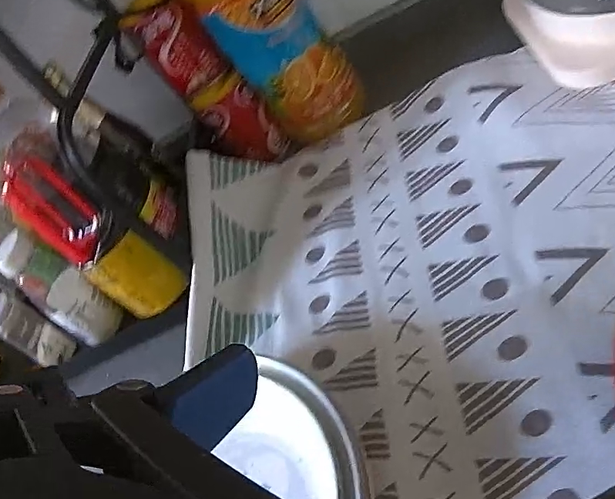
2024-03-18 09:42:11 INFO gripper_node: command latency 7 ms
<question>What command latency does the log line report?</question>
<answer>7 ms</answer>
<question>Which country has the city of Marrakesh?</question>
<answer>Morocco</answer>
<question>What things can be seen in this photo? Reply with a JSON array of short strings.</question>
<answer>["patterned cloth", "round metal-rimmed dish", "red cans", "blue and orange container", "bottles and jars", "black metal bars", "black gripper"]</answer>
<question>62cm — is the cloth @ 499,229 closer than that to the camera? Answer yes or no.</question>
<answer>yes</answer>
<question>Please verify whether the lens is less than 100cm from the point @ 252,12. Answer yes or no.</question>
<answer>yes</answer>
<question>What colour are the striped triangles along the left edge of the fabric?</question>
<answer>Green</answer>
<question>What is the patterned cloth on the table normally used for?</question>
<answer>It is normally used to cover and protect a table or counter.</answer>
